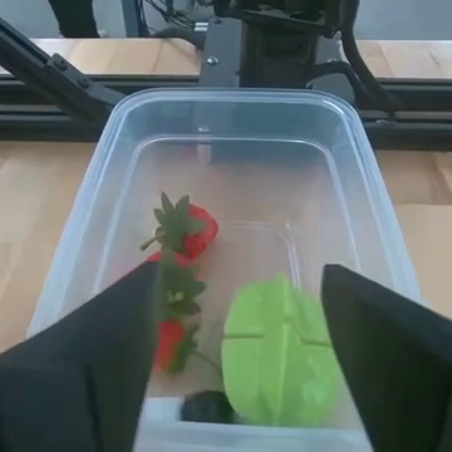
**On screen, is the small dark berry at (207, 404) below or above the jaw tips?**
In the picture, the small dark berry at (207, 404) is below the jaw tips.

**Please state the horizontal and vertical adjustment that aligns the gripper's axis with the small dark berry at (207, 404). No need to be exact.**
Move the gripper 1 centimeter to the left and 8 centimeters down.

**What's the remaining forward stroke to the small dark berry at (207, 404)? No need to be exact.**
4 centimeters along the approach axis.

